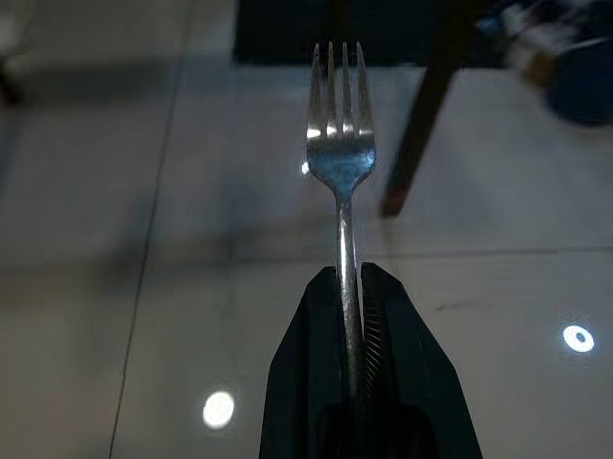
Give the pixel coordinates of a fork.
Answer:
(341, 161)

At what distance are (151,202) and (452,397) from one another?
104.9cm

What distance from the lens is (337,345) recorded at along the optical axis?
7.7 cm

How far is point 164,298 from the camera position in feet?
2.903

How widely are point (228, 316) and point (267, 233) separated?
8.86 inches

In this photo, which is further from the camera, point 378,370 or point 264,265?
point 264,265

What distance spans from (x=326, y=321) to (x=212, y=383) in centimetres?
78.6

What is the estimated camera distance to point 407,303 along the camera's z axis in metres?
0.089

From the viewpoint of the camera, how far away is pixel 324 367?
0.073m

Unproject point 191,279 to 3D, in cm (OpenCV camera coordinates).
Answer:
(-25.7, 11.1, 91.0)

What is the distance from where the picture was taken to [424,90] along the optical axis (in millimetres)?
745

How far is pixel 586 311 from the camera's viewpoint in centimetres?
90.1

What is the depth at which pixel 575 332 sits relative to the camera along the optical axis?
877 mm

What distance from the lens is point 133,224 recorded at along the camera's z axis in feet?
3.233

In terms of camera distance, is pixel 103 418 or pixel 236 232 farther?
pixel 236 232

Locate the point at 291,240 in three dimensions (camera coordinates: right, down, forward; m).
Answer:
(-0.037, 0.026, 0.980)

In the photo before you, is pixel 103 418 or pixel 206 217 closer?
pixel 103 418

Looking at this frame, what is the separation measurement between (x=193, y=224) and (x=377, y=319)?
0.955 meters
